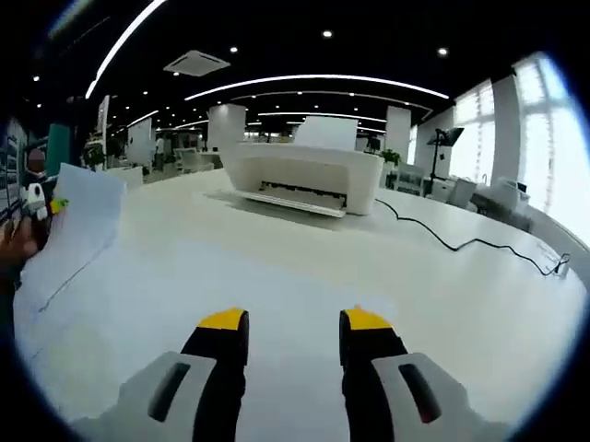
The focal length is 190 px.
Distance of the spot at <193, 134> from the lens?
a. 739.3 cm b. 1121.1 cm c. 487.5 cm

c. 487.5 cm

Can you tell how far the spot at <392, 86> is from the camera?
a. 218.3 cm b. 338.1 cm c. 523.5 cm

b. 338.1 cm

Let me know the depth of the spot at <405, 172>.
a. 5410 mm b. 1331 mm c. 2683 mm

c. 2683 mm

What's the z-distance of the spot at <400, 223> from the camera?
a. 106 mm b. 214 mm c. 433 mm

c. 433 mm

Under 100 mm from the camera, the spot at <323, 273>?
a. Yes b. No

b. No

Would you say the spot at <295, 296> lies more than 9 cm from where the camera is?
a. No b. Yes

b. Yes

